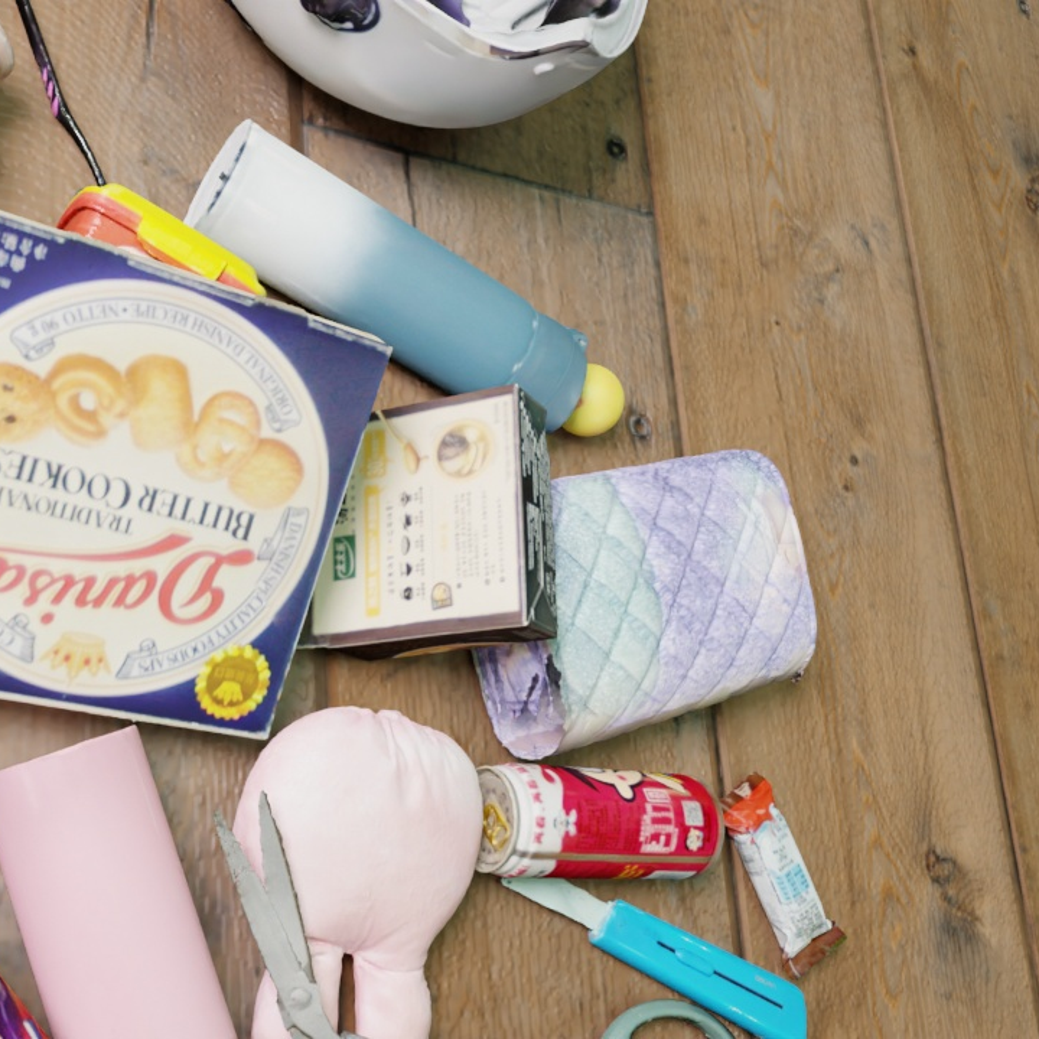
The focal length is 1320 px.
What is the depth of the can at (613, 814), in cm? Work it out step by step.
Edges: (482, 820), (722, 823)
True span across the view ≈ 11.8 cm
Apparent span = √((722 - 482)² + (823 - 820)²) = 240 px
Depth = focal length · true span / apparent span = 1320 · 11.8 / 240 = 64.9 cm
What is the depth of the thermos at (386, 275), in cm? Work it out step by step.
Edges: (208, 168), (576, 407)
True span across the view ≈ 22.2 cm
Apparent span = √((576 - 208)² + (407 - 168)²) = 439 px
Depth = focal length · true span / apparent span = 1320 · 22.2 / 439 = 66.8 cm
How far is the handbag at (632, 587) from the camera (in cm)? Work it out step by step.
Edges: (472, 654), (804, 552)
True span across the view ≈ 18.3 cm
Apparent span = √((804 - 472)² + (654 - 552)²) = 347 px
Depth = focal length · true span / apparent span = 1320 · 18.3 / 347 = 69.6 cm
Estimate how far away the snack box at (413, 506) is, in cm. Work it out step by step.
Edges: (428, 401), (428, 651)
True span across the view ≈ 11.8 cm
Apparent span = 651 - 401 = 250 px
Depth = focal length · true span / apparent span = 1320 · 11.8 / 250 = 62.3 cm
